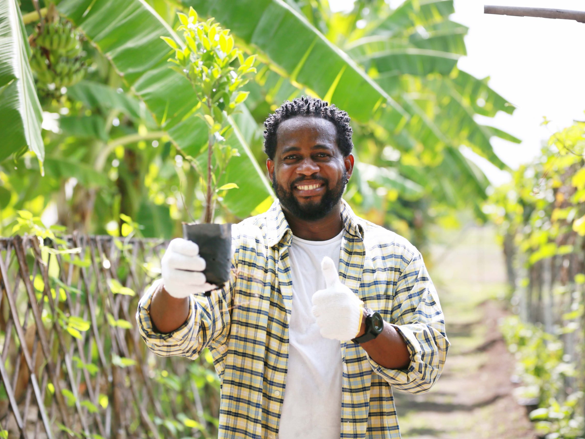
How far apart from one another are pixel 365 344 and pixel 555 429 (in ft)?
11.7

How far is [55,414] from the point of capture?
2.57 meters

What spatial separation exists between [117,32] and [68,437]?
198cm

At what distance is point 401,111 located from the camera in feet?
14.8

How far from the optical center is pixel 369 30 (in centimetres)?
662

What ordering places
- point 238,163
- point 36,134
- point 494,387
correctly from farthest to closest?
1. point 494,387
2. point 238,163
3. point 36,134

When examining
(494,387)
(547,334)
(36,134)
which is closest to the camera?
(36,134)

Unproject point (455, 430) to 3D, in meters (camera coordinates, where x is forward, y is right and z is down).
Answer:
(5.57, 1.63, 2.11)

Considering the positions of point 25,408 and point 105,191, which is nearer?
point 25,408

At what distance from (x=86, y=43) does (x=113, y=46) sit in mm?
1311

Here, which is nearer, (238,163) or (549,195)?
(238,163)

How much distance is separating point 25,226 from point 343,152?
1937 mm

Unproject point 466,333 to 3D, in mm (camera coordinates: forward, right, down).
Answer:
(11487, 3595, 2359)

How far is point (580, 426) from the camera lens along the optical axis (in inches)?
160

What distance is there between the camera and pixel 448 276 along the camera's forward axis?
26.9m

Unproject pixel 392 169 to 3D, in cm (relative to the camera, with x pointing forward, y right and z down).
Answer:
(984, 176, -88)

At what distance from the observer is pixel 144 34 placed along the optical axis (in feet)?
9.34

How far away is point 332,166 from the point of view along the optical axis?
1772 mm

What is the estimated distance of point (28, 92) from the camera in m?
2.20

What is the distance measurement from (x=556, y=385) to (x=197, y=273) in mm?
4792

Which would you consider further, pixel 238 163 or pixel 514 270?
pixel 514 270

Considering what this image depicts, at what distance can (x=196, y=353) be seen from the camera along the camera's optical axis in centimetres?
165

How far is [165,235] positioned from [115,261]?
5.37 ft
